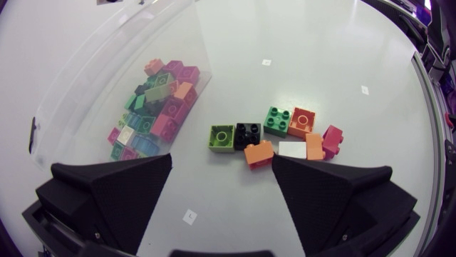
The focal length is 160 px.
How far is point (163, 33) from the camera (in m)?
0.156
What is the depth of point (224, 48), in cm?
33.6
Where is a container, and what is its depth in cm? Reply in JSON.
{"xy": [151, 31], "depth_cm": 13.6}
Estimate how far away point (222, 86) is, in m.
0.277
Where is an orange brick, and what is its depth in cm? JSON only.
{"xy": [258, 153], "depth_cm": 17.1}
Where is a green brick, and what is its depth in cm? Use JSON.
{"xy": [274, 126], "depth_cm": 19.5}
